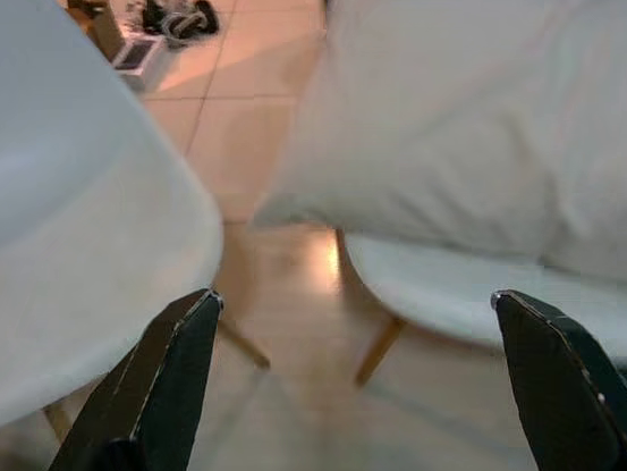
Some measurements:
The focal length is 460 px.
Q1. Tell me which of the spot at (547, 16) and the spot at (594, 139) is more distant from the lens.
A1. The spot at (547, 16).

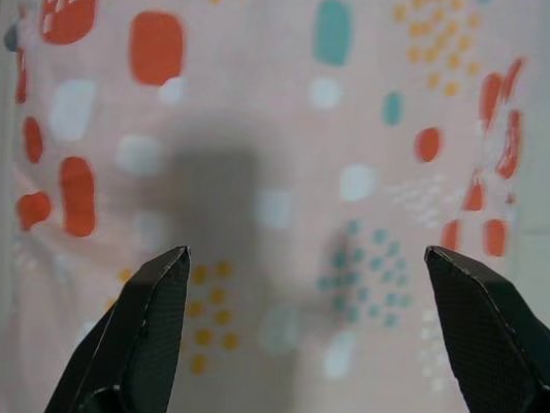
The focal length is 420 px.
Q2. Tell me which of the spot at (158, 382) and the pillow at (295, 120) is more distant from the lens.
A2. The pillow at (295, 120).

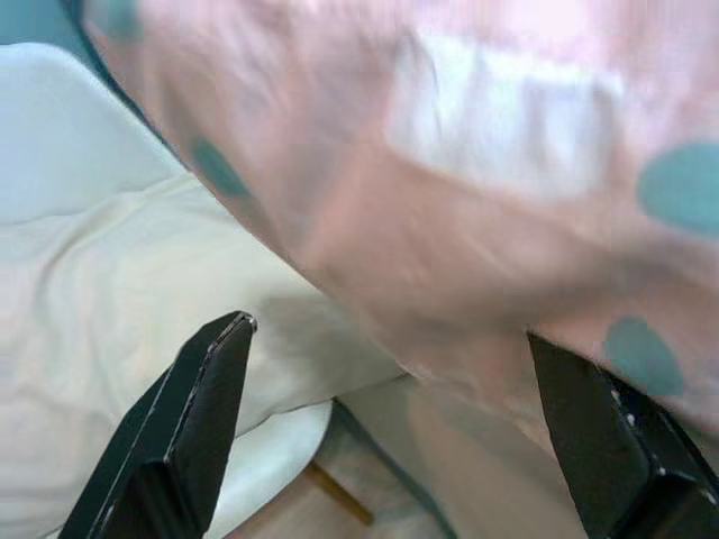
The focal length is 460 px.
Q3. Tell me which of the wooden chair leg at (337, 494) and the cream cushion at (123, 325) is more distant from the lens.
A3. The wooden chair leg.

